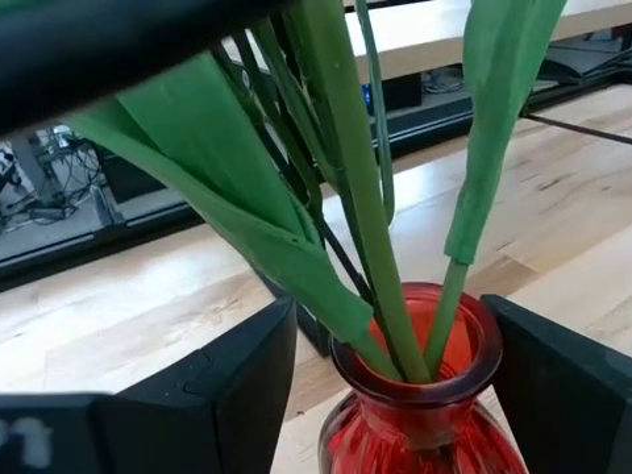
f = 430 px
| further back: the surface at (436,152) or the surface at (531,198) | The surface at (436,152). |
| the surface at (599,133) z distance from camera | 445 mm. |
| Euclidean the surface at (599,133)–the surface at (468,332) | 468 mm. |
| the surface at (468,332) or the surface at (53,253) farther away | The surface at (53,253). |
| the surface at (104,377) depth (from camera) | 247 mm. |
